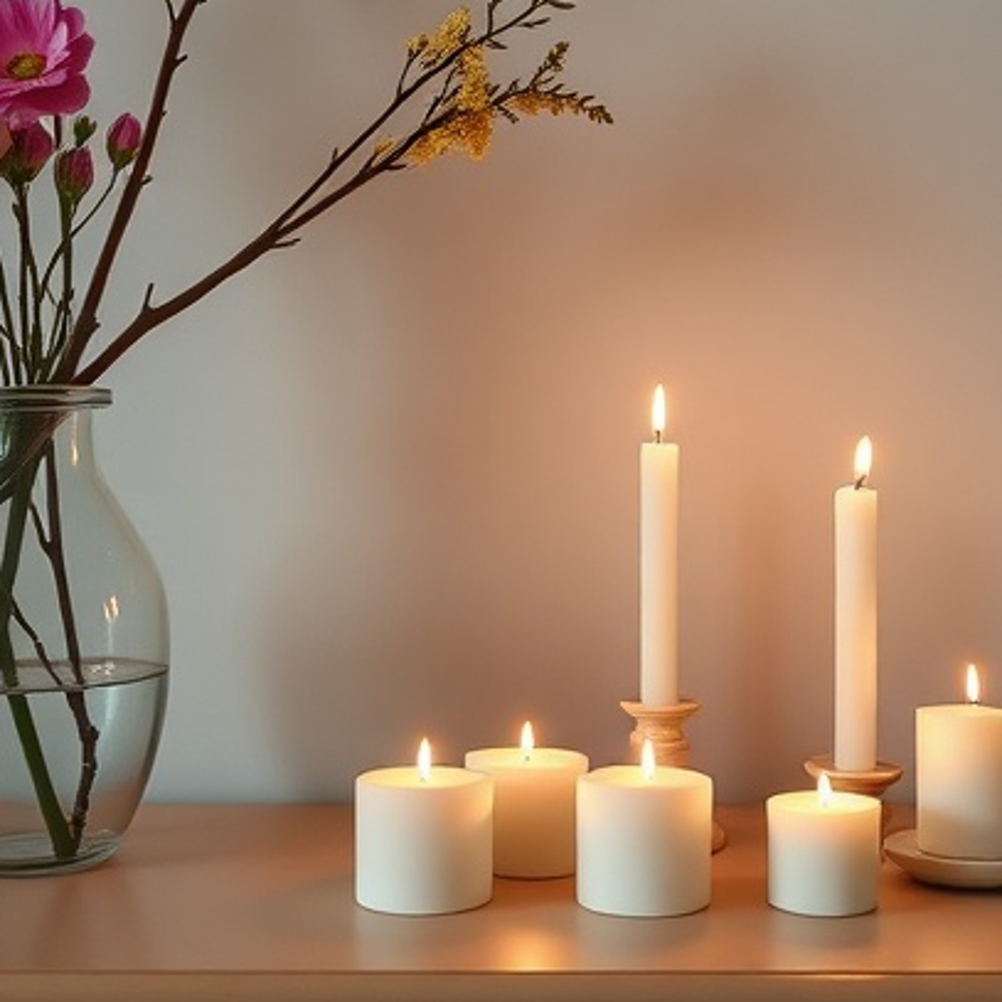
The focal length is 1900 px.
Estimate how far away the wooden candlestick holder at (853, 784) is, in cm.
101.7
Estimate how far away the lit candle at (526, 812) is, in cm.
98.3
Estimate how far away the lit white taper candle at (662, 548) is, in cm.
106.8
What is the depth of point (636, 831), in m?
0.900
